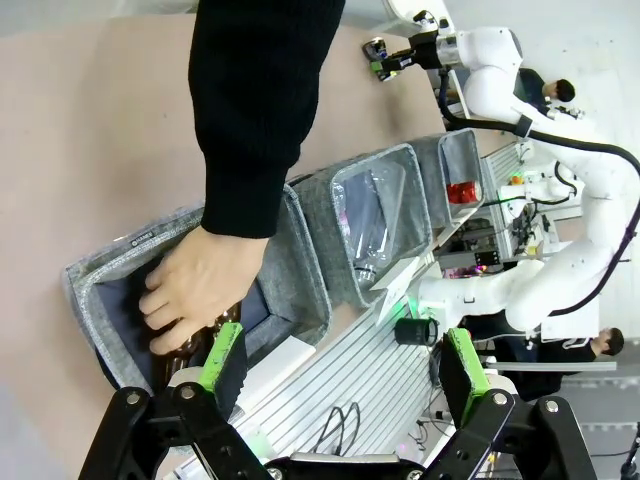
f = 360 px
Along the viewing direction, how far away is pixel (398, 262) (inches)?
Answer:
25.4 in
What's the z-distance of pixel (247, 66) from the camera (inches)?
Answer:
8.7 in
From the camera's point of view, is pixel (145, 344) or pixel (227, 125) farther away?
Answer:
Pixel (145, 344)
